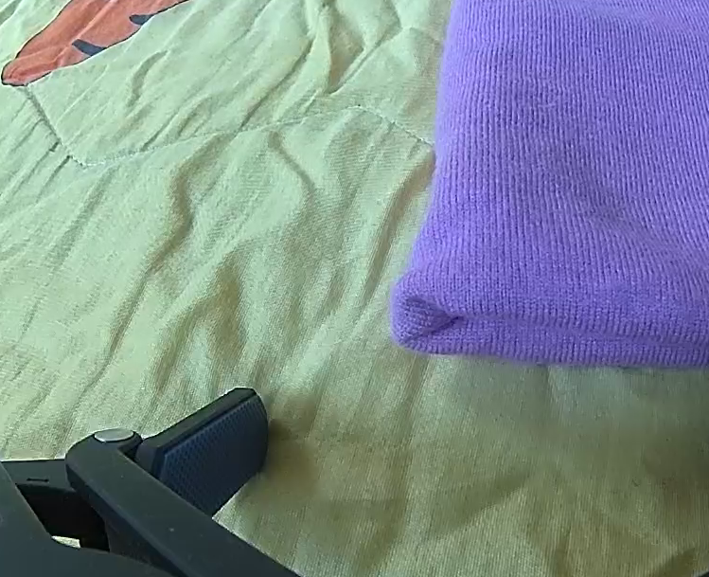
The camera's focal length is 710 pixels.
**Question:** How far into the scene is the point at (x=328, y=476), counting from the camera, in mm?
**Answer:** roughly 134mm

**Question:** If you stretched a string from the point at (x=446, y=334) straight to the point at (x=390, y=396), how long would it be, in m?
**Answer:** roughly 0.018m

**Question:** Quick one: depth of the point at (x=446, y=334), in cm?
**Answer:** roughly 13.9cm

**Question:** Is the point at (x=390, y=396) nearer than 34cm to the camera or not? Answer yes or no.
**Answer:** yes

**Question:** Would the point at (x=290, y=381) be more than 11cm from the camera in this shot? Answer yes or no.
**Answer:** yes

